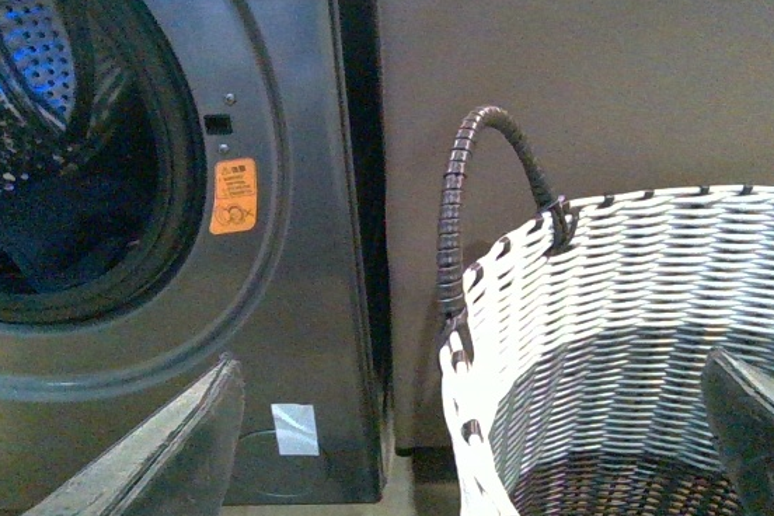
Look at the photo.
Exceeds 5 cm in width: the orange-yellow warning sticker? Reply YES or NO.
NO.
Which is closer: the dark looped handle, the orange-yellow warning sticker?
The dark looped handle.
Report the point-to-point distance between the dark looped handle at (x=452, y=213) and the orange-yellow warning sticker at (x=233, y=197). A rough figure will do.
~24 cm.
